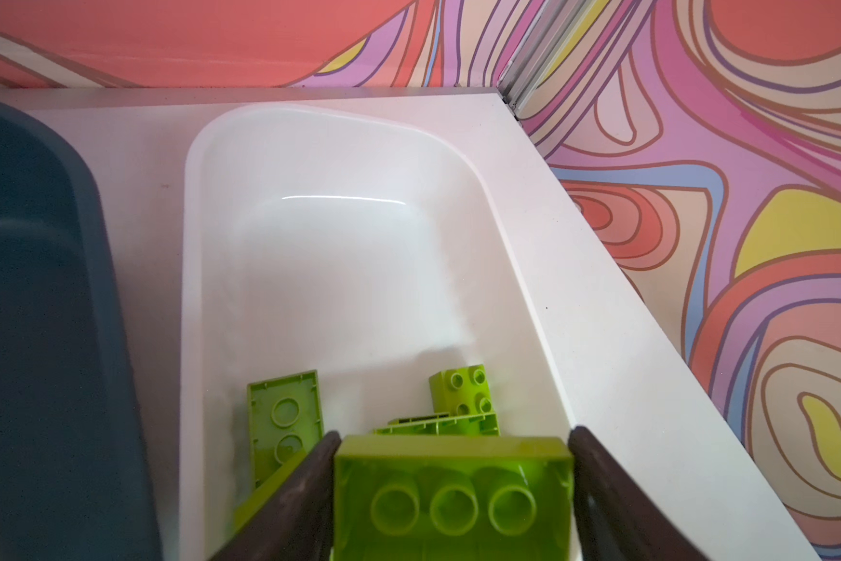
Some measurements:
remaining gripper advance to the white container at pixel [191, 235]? approximately 57 millimeters
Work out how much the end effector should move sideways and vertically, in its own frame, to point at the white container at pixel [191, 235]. 100 millimeters left / 41 millimeters up
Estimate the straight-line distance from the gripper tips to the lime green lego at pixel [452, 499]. approximately 15 millimeters
